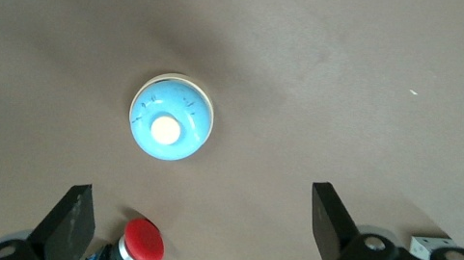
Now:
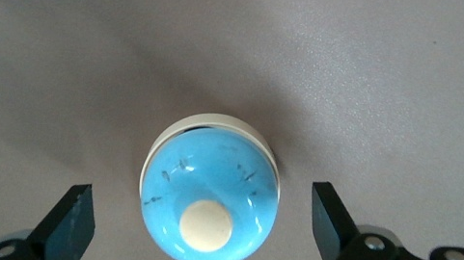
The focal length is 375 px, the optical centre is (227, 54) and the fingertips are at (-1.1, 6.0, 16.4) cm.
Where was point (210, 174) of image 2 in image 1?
[168, 103]
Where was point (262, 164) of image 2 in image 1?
[199, 99]
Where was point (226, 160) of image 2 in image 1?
[177, 96]
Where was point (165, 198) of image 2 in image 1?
[143, 117]
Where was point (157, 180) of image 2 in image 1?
[139, 108]
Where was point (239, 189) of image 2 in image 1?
[184, 111]
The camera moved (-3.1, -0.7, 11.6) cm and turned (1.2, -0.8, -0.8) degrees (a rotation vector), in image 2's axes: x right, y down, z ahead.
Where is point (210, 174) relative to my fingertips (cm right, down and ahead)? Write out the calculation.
Same point in image 1: (168, 103)
Lens distortion: small
Without the rotation = (168, 103) rotated by (-1.2, 0.8, 0.8) degrees = (172, 110)
Parallax in y = 110 - 174 = -64 px
Pixels from centre = 110 - 54 = 56 px
Depth = (focal length × move down - pixels from centre × move ahead) / parallax = (375 × (-0.7) - 56 × 11.6) / (-64) = (-262.5 - 649.6) / (-64) = -912.1 / (-64) = 14.3 cm
Right of the camera = (x - centre x) × depth / focal length = (210 - 227) × 14.3 / 375 = -0.6 cm
Down from the camera = (y - centre y) × depth / focal length = (174 - 54) × 14.3 / 375 = 4.6 cm
From the fingertips = (right, down, depth) - fingertips = (-0.6, 4.6, 14.3) - (-1.1, 6.0, 16.4) = (0.5, -1.4, -2.1) cm
Would closing now pinch that exact spot? maybe
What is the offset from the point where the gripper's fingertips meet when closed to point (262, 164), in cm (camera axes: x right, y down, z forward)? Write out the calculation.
Same point in image 1: (199, 99)
Lens distortion: small
Without the rotation = (199, 99) rotated by (-1.2, 0.8, 0.8) degrees = (204, 107)
Parallax in x = 204 - 262 = -58 px
Pixels from centre = 204 - 227 = -23 px
Depth = (focal length × move right - pixels from centre × move ahead) / parallax = (375 × (-3.1) - (-23) × 11.6) / (-58) = (-1162.5 - (-266.8)) / (-58) = -895.7 / (-58) = 15.4 cm
Right of the camera = (x - centre x) × depth / focal length = (262 - 227) × 15.4 / 375 = 1.4 cm
Down from the camera = (y - centre y) × depth / focal length = (164 - 54) × 15.4 / 375 = 4.5 cm
From the fingertips = (right, down, depth) - fingertips = (1.4, 4.5, 15.4) - (-1.1, 6.0, 16.4) = (2.5, -1.5, -1.0) cm
Would closing now pinch that exact spot? maybe
